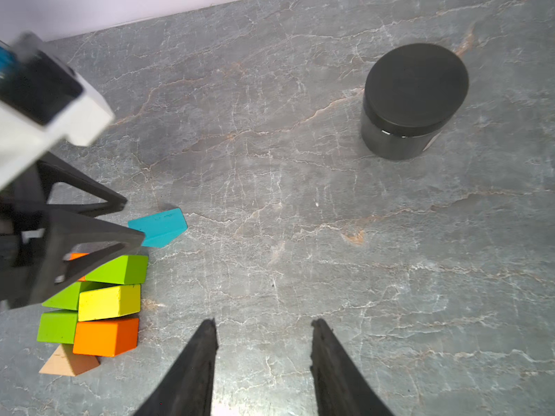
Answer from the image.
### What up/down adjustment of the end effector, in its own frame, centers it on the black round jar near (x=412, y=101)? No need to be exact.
7 centimetres up

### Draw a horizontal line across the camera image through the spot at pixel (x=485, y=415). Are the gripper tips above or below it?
above

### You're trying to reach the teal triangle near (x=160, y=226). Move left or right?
left

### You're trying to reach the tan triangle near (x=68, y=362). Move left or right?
left

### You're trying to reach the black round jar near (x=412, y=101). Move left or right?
right

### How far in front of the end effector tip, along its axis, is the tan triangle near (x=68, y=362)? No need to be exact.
approx. 9 centimetres

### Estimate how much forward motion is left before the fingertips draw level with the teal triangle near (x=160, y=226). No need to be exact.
approx. 13 centimetres

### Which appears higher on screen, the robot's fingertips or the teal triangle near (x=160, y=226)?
the teal triangle near (x=160, y=226)

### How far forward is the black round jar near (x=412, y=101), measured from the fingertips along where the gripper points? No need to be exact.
approx. 13 centimetres

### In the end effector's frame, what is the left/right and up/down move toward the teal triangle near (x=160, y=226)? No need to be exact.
10 centimetres left; 3 centimetres down

